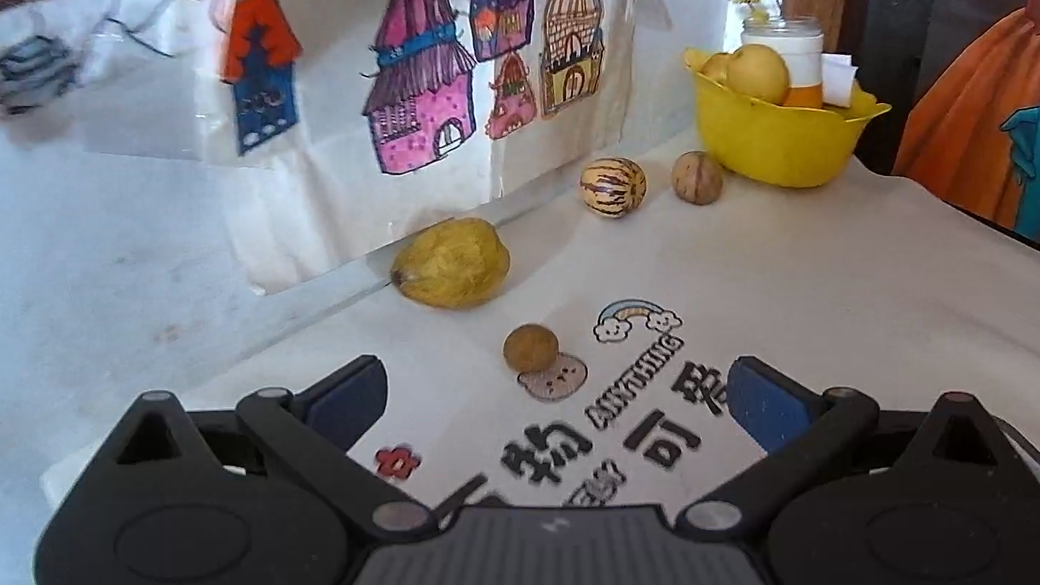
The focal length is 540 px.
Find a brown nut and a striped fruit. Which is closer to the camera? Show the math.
Brown nut: pixel (698, 179), depth ≈ 45.2 cm
Striped fruit: pixel (614, 187), depth ≈ 41.1 cm
Depths: 41.1 < 45.2
Answer: striped fruit
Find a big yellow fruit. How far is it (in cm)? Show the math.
Pixel: (451, 263)
Endpoints: (393, 264), (510, 264)
Apparent size = 510 - 393 = 117 px
Real size ≈ 7.0 cm
Distance from the camera = focal length · real size / apparent size = 540 · 7.0 / 117 = 32.3 cm
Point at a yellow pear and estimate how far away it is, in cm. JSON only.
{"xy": [758, 71], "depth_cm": 41.8}
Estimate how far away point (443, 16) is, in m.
0.295
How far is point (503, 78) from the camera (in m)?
0.344
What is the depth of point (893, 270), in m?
0.389
